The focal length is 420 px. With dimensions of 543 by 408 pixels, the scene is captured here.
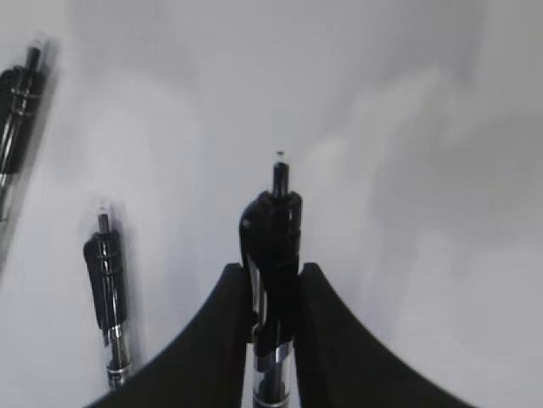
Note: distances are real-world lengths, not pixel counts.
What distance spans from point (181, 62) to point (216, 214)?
66mm

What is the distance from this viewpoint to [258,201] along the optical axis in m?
0.106

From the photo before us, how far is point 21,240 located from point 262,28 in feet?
0.469

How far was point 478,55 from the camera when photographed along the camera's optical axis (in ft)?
0.534

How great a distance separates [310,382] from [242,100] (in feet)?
0.379

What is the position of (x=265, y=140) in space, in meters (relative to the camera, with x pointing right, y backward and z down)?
(-0.003, -0.175, -0.020)

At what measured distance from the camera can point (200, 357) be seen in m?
0.073

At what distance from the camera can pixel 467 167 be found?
176mm

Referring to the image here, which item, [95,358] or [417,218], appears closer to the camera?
[417,218]

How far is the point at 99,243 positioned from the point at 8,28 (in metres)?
0.093

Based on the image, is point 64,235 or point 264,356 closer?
point 264,356

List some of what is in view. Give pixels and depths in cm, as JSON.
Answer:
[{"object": "black pen", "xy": [273, 223], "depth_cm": 10.2}]

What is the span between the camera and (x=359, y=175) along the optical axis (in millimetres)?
178

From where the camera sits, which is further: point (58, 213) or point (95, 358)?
point (95, 358)

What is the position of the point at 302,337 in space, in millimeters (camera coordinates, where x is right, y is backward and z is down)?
(7, -97, 35)

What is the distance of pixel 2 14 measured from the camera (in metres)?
0.162

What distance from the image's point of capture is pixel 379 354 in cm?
7.4

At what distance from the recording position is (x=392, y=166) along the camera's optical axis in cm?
17.7
